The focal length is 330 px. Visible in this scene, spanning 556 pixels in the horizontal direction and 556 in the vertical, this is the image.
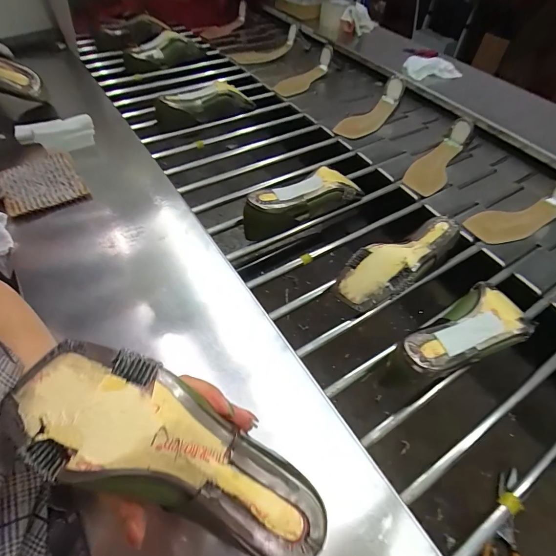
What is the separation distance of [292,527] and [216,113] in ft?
2.474

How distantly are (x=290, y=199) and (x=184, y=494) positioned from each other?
1.380 ft

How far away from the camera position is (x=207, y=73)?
0.900 meters

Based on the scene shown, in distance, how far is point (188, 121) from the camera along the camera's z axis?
721 millimetres

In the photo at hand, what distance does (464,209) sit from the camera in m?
0.629

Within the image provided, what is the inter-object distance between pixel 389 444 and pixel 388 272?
28.1 cm

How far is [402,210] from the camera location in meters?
0.620

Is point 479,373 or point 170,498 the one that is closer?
point 170,498

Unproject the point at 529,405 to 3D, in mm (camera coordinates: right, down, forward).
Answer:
(433, 220, 573)

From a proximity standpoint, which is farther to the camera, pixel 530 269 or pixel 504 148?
pixel 504 148

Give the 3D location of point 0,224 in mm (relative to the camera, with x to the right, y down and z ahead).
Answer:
(-378, -74, 453)

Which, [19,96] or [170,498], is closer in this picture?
[170,498]

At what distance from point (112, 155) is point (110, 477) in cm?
72.9

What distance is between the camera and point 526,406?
574mm

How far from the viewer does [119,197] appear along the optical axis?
2.969ft

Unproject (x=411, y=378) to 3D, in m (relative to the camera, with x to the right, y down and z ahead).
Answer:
(0.155, 0.117, 0.386)

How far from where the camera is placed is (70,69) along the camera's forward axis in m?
0.687

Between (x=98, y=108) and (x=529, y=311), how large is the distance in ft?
2.902

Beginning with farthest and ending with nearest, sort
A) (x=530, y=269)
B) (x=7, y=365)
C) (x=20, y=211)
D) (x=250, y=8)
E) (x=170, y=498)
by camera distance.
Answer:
(x=250, y=8) → (x=530, y=269) → (x=20, y=211) → (x=7, y=365) → (x=170, y=498)

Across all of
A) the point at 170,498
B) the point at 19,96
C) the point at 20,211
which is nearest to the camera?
the point at 170,498

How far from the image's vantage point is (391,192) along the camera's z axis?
0.668 meters

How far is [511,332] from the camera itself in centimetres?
39.5

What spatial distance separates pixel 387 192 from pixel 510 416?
0.459 m
